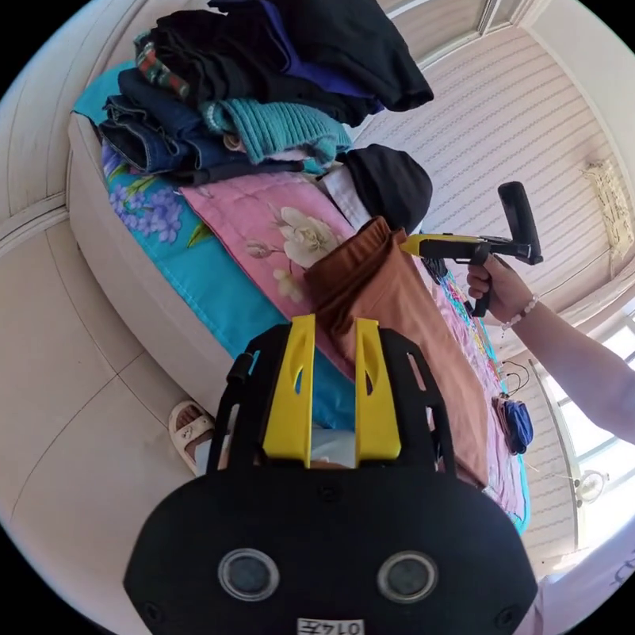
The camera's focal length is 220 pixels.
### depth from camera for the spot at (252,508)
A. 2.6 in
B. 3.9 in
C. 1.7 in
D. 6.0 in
C. 1.7 in

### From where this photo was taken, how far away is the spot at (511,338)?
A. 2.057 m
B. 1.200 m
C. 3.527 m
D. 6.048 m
A. 2.057 m

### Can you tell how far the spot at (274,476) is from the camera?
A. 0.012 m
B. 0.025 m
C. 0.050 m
C. 0.050 m

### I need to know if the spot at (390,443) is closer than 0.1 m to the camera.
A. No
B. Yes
B. Yes

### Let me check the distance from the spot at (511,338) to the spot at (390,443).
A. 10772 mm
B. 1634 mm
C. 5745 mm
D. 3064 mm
D. 3064 mm

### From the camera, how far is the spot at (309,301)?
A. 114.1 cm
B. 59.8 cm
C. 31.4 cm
C. 31.4 cm

